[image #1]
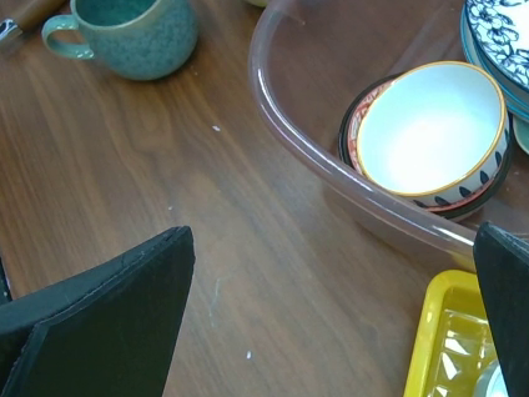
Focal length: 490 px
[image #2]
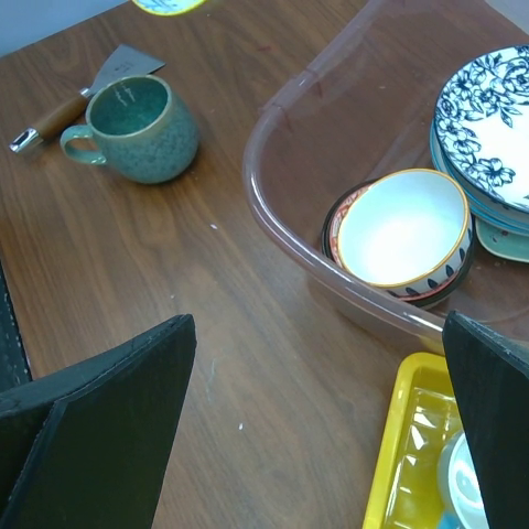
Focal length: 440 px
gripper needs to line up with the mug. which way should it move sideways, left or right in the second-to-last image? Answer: Left
